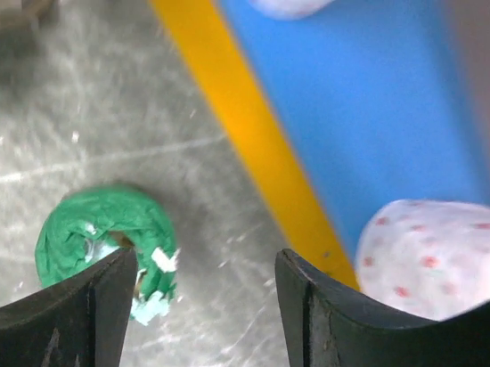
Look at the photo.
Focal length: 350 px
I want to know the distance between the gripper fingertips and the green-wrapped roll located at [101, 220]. approx 127 mm
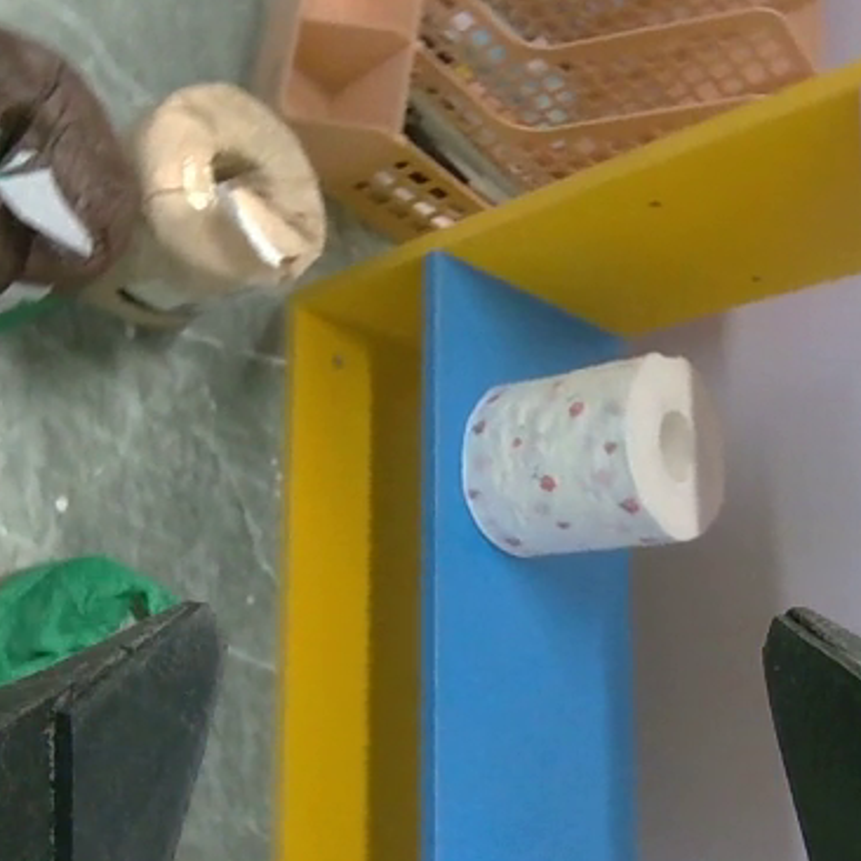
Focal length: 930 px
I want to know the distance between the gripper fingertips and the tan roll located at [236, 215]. approx 367 mm
